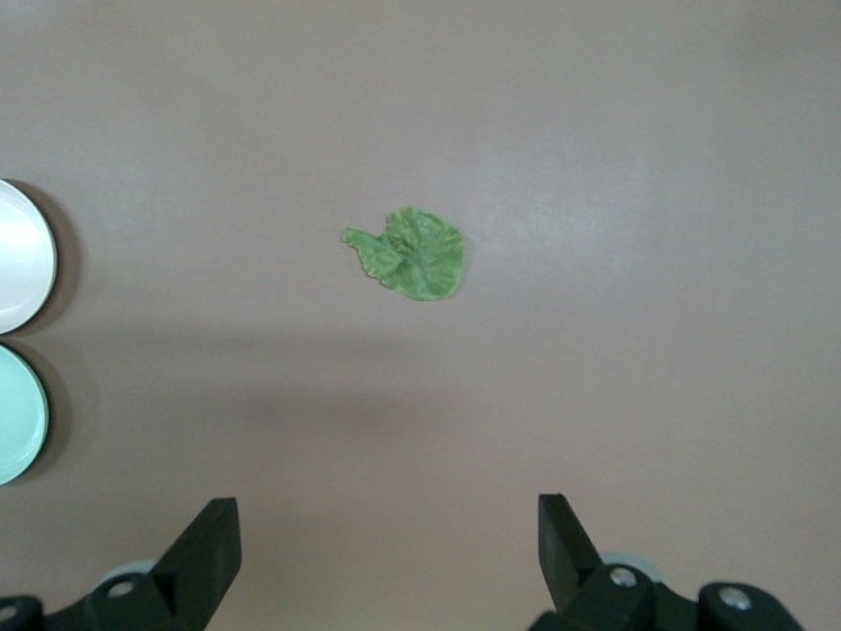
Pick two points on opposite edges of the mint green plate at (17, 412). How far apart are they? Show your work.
True span ≈ 14.4 cm
Opposite edges: (24, 359), (24, 472)
Span in the image = 472 - 359 = 113 px
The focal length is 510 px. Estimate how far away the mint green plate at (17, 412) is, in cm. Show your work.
Distance from the camera = focal length * true span / span in the image = 510 * 14.4 / 113 = 65.0 cm
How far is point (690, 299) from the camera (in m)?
0.602
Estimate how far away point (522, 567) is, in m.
0.646
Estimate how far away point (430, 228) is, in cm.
61.0
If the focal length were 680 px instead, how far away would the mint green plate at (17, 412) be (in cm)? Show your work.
Distance from the camera = focal length * true span / span in the image = 680 * 14.4 / 113 = 86.7 cm
